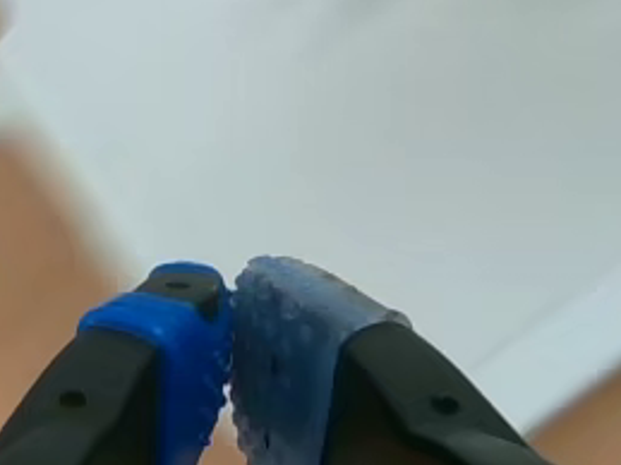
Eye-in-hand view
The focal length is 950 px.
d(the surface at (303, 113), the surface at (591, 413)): 0.25 m
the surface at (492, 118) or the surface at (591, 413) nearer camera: the surface at (492, 118)
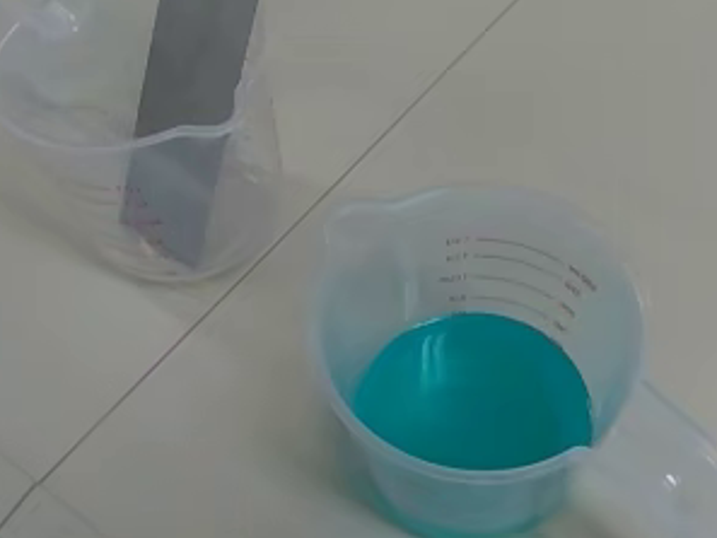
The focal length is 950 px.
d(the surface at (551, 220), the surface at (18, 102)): 0.21 m
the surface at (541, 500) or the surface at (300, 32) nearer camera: the surface at (541, 500)
